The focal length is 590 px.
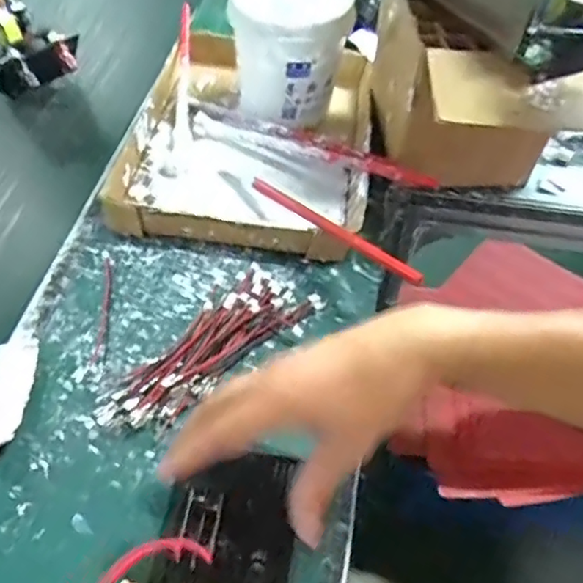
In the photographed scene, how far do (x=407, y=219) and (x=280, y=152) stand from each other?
152mm

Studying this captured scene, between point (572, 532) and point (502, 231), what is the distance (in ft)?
1.900

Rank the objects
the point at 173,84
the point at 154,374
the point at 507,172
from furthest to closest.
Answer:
the point at 173,84, the point at 507,172, the point at 154,374

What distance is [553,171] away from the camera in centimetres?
62.6

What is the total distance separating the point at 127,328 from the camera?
47.5cm

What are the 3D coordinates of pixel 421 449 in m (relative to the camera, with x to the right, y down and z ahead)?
(0.200, 0.244, 0.915)

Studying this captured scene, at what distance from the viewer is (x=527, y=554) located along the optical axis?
0.971 m

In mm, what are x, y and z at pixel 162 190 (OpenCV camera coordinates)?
(-128, -100, 581)

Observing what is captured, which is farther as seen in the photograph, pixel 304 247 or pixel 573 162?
pixel 573 162

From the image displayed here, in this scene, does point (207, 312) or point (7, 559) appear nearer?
point (7, 559)

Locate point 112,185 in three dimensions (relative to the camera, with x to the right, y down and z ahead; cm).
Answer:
(-17.1, -10.0, 55.6)

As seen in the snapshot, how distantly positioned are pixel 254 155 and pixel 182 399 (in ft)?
1.004

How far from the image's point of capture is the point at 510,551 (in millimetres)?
978

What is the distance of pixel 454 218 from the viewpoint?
0.628 m

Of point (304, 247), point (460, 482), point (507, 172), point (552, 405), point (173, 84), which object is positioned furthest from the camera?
point (460, 482)

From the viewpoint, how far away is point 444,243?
2.163 feet

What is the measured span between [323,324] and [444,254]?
0.810 ft

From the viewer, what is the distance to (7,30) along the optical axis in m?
0.731

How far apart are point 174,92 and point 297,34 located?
0.168m

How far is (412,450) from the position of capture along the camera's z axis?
0.919 meters

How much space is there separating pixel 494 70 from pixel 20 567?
50.2cm

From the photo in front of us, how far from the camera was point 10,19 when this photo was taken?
0.726 metres

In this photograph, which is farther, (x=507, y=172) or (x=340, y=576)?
(x=507, y=172)
